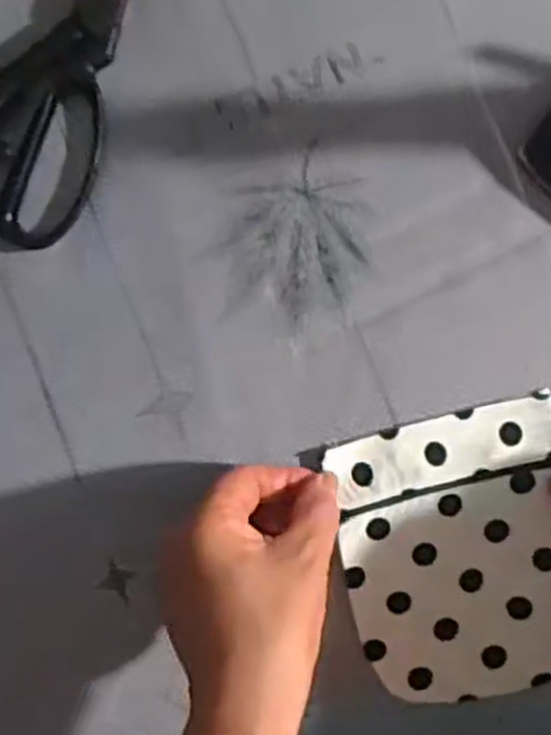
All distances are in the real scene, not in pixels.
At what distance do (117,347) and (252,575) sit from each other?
15.1cm

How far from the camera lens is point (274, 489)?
0.407 m

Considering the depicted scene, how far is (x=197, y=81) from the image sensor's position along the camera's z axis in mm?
428

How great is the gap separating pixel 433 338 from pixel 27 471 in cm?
22.4

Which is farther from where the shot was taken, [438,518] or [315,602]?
[438,518]

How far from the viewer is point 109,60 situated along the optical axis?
0.432 m

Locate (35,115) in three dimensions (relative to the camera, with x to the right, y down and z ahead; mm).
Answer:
(-126, -133, 439)

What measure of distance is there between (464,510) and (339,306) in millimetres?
119

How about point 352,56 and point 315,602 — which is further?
point 352,56

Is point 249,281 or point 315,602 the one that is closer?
point 315,602

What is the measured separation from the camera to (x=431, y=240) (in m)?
0.419

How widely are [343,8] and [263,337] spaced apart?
0.174 meters

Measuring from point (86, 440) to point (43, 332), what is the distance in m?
0.062

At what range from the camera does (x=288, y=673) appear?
34.1cm

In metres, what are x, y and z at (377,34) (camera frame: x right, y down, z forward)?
(0.052, -0.170, 0.420)

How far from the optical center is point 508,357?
41.2cm

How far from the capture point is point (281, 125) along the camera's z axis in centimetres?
42.5

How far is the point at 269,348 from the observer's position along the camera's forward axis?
0.428 meters

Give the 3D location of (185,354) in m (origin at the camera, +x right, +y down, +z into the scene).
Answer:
(-0.047, -0.007, 0.434)

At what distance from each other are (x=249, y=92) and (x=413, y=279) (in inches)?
5.05

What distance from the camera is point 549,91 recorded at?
16.00 inches
